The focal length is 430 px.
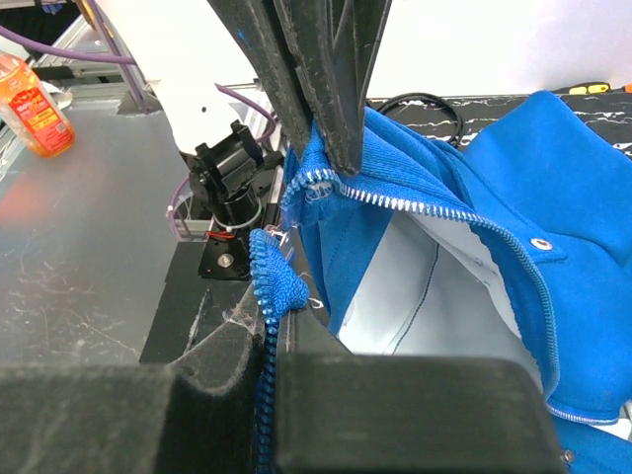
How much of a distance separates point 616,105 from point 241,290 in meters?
0.601

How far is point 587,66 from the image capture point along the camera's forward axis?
2.270ft

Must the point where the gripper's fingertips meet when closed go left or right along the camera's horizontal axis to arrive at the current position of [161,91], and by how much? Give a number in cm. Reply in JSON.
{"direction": "left", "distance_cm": 13.9}

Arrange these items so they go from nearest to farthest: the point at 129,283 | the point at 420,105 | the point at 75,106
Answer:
the point at 129,283 → the point at 420,105 → the point at 75,106

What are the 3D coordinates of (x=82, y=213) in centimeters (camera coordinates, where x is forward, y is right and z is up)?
(63.6, -35.5, 3.5)

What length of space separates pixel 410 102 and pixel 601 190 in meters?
0.346

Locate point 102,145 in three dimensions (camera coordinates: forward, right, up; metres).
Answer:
(0.734, -0.374, 0.160)

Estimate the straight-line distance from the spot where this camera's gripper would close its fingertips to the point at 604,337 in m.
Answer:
0.336

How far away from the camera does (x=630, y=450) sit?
0.322m

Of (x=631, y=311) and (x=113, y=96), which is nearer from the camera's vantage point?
(x=631, y=311)

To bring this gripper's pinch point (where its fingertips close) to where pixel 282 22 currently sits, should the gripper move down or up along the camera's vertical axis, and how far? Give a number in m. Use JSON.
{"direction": "up", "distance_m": 0.076}

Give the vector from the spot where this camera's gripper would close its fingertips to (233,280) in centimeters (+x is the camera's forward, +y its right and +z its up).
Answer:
(37.8, -8.9, -3.5)

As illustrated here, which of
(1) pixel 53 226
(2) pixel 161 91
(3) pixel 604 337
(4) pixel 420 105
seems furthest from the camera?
(4) pixel 420 105

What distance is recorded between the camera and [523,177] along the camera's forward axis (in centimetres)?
46.6

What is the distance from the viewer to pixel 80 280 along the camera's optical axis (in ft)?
1.825

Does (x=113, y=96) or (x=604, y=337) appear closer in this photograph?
(x=604, y=337)

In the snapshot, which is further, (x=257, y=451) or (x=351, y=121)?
(x=351, y=121)

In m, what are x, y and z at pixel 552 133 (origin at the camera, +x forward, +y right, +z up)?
(0.463, 0.252, 0.110)

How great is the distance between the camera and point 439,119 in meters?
0.662

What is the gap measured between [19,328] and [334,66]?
57.8 centimetres

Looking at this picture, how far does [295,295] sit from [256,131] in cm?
60.1

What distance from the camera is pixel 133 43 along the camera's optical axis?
38.6 centimetres

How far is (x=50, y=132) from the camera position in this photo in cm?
70.4

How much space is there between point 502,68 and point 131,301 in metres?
0.670

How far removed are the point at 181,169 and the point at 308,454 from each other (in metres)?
0.683

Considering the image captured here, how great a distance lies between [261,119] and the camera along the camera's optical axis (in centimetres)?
70.5

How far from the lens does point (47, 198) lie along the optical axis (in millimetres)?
668
